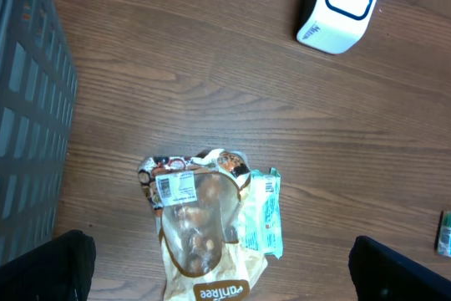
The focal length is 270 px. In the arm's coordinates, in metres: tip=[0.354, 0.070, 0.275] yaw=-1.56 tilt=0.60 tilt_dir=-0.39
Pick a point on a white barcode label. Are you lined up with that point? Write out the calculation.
White barcode label: at (174, 184)
Spot straight below the gripper: (166, 196)
Error right in the picture ~ 0.009 m
Error up in the picture ~ 0.015 m
Picture right, in the arm's axes = (cos(yaw), sin(yaw)) = (cos(-1.56), sin(-1.56)) = (0.011, -1.000)
Picture up, in the arm's axes = (-sin(yaw), cos(yaw)) = (1.000, 0.011)
Move = error right * picture right + error up * picture up = 0.009 * (0.011, -1.000) + 0.015 * (1.000, 0.011) = (0.015, -0.009) m
Goal = tip + move = (0.354, 0.070) + (0.015, -0.009) = (0.369, 0.061) m
Distance to move = sqrt(0.015**2 + (-0.009)**2) = 0.017 m
Lined up (within 0.02 m)? 0.017 < 0.02, so yes
